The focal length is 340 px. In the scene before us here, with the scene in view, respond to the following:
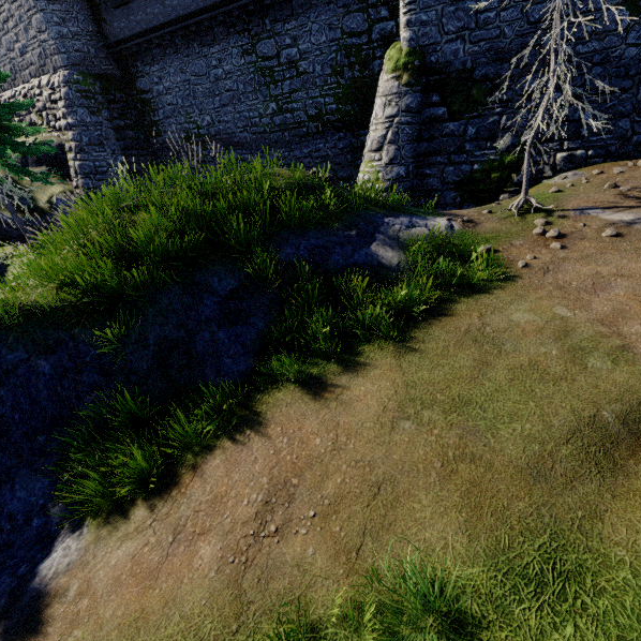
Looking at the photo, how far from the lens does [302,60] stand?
17.7 metres

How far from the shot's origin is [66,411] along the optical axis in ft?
20.1

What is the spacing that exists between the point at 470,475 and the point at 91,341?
666cm

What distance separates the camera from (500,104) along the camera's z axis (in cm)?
1230

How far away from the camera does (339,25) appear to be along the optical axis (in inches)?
639

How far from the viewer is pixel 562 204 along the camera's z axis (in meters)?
10.1

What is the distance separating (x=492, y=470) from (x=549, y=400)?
4.78ft

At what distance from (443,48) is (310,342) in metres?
12.2

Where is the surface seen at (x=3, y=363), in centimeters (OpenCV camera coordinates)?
(-545, 75, 589)

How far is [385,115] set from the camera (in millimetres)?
13302

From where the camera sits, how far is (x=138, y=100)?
923 inches

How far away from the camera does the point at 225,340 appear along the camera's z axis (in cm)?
687

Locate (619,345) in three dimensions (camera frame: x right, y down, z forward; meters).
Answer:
(4.73, 0.40, 5.43)

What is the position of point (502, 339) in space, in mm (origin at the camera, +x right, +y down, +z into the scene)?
(3251, 340, 6127)

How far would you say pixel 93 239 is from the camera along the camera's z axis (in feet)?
23.1

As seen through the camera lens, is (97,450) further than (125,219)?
No

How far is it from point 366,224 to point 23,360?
7728 mm

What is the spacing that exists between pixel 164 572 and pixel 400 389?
13.5 ft

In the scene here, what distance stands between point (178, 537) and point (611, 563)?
5.00 metres

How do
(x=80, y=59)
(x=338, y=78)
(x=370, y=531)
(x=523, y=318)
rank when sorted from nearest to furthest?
(x=370, y=531)
(x=523, y=318)
(x=338, y=78)
(x=80, y=59)

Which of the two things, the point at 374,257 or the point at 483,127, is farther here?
the point at 483,127

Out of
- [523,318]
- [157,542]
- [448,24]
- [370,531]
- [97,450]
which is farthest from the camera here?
[448,24]

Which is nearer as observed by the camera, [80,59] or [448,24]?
[448,24]
